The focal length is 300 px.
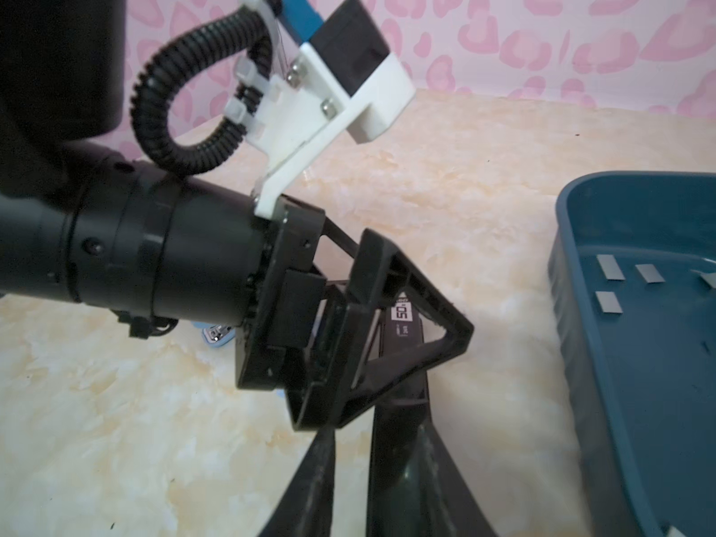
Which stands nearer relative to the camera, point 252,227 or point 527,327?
point 252,227

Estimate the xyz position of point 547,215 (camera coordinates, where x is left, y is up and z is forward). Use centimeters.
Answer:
(-18.7, 4.8, 28.5)

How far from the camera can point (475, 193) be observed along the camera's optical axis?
1.061ft

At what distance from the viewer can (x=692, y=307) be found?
198 millimetres

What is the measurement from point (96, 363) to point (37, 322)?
3.78 inches

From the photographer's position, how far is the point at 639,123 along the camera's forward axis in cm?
37.0

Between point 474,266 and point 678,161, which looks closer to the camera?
point 474,266

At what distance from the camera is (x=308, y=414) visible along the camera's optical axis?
100 millimetres

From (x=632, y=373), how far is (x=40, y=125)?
28.9 centimetres

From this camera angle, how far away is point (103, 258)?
0.10 meters

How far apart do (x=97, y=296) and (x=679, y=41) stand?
0.63 metres

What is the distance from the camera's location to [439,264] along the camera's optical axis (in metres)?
0.27

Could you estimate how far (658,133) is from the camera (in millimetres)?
351

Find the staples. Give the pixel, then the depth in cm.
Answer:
(610,269), 22.6 cm

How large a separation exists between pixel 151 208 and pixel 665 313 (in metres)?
0.31

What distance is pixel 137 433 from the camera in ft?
0.69

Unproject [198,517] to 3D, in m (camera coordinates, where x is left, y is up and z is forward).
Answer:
(0.089, -0.130, 0.173)

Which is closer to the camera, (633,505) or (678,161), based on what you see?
(633,505)
